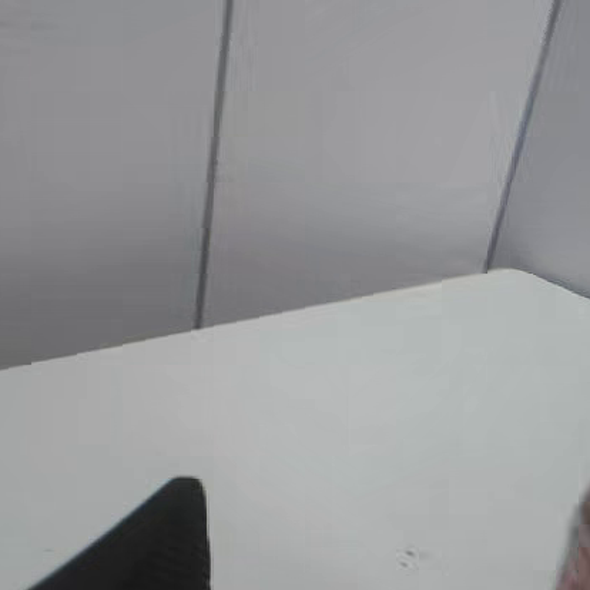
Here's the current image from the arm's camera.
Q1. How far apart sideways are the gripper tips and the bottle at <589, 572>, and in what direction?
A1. right: 5 cm

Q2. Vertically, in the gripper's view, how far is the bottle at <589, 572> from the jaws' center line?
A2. down: 5 cm

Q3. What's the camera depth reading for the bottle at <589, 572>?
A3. 19 cm

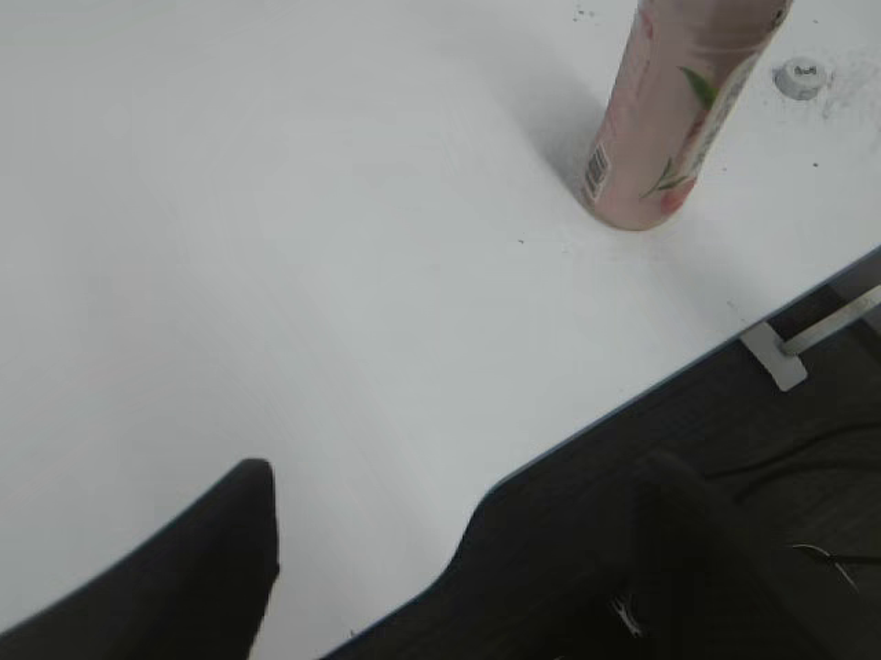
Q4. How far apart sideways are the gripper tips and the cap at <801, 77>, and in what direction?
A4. right: 23 cm

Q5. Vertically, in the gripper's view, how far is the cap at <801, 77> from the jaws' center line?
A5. up: 6 cm

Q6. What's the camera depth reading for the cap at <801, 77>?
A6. 44 cm

